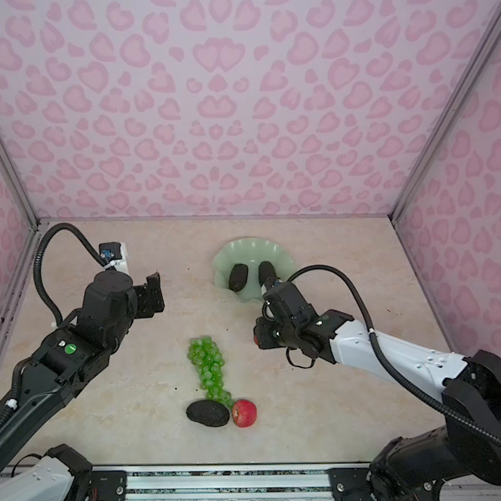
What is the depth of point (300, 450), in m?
0.81
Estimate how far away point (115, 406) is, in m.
0.86
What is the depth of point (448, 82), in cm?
93.7
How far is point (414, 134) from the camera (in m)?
1.04
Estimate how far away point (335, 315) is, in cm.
64.7
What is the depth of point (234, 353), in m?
0.94
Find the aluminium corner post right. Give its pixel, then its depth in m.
(469, 77), 0.891 m
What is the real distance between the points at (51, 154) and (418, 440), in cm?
106.8
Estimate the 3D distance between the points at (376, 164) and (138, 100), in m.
0.71
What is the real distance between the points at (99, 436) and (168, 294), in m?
0.39
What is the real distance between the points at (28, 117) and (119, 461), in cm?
86.0
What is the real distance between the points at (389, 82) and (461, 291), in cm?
56.5
